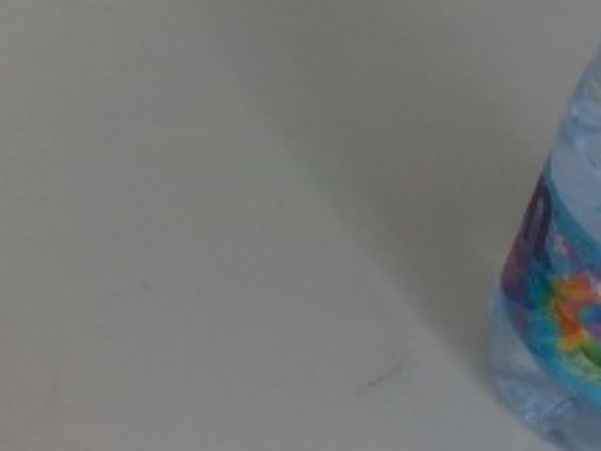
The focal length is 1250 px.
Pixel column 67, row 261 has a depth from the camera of 310 millimetres.
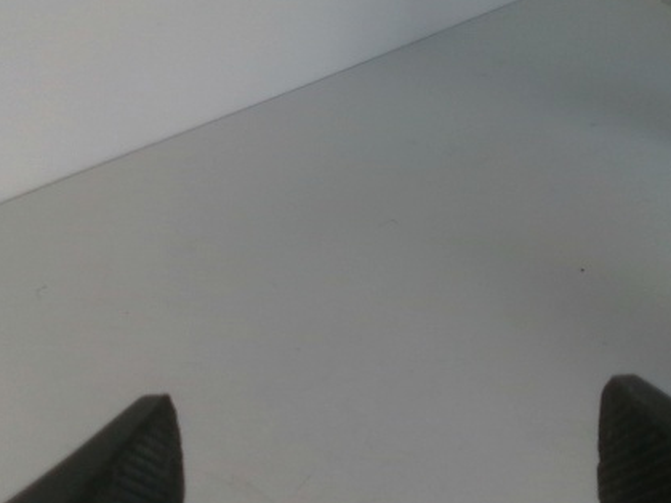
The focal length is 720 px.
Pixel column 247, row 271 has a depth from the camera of 586 millimetres.
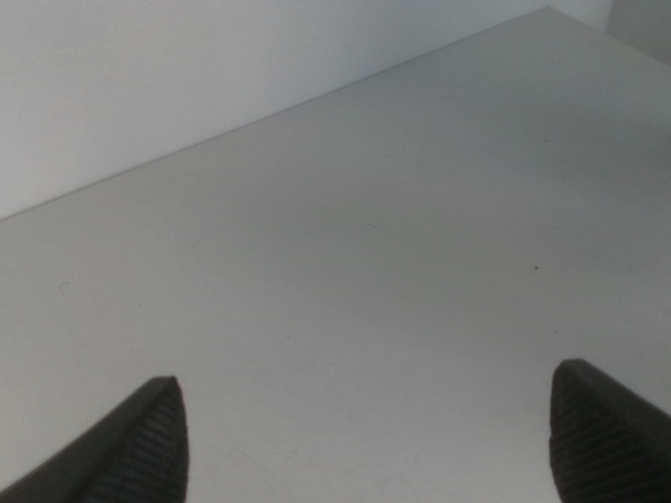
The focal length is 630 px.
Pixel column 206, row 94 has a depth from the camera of 669 millimetres.
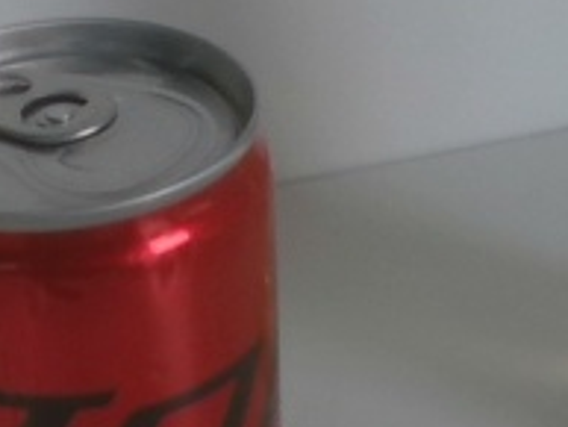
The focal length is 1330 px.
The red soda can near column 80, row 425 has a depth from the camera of 167 millimetres.
